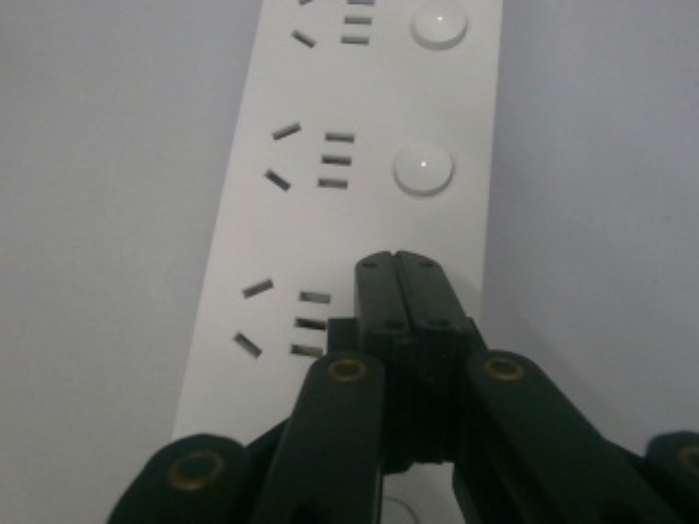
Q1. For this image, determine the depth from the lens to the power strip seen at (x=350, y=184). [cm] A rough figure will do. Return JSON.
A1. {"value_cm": 12}

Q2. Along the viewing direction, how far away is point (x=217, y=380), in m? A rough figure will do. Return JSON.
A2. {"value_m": 0.11}

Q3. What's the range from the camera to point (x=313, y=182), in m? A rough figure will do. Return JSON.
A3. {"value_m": 0.12}

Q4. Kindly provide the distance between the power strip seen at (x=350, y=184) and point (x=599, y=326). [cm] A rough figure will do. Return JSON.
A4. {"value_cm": 8}

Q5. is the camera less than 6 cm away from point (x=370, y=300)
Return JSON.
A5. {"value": false}

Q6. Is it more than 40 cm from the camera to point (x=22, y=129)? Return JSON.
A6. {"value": false}

